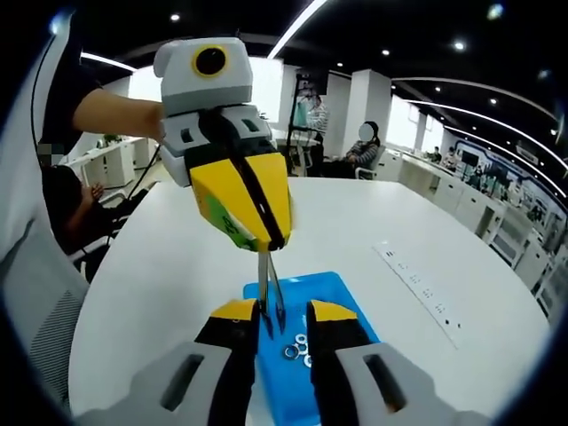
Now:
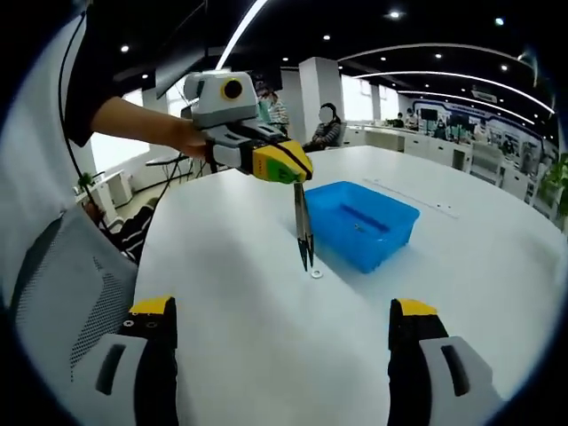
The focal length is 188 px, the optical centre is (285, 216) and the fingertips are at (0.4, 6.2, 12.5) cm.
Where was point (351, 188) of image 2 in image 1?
[337, 285]
